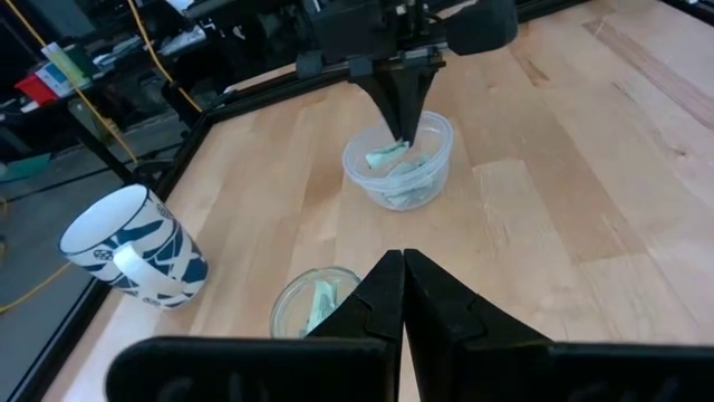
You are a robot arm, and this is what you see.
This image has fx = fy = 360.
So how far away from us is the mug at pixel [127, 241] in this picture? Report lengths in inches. roughly 11.5 in
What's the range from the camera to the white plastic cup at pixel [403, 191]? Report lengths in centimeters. roughly 31.2 cm
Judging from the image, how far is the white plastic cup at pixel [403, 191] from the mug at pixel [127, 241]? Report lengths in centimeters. roughly 23.1 cm
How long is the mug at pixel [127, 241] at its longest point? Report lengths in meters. roughly 0.122 m
